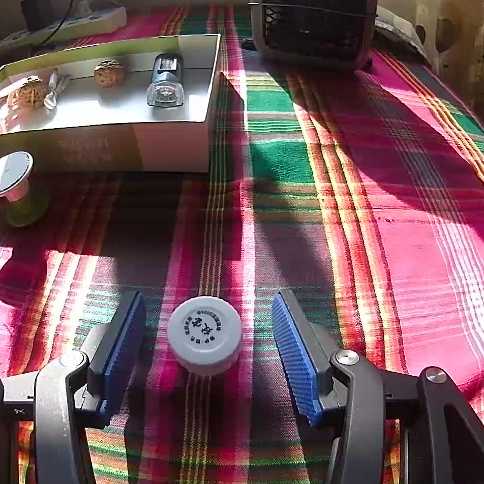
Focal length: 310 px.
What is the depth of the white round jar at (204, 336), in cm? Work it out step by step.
Real span ≈ 2.6 cm
Endpoints: (167, 336), (242, 336)
Span in pixels = 242 - 167 = 75 px
Distance from the camera = focal length × real span / span in pixels = 310 × 2.6 / 75 = 10.7 cm
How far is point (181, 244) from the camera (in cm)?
15.1
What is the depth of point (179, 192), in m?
0.17
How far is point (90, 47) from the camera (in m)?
0.26
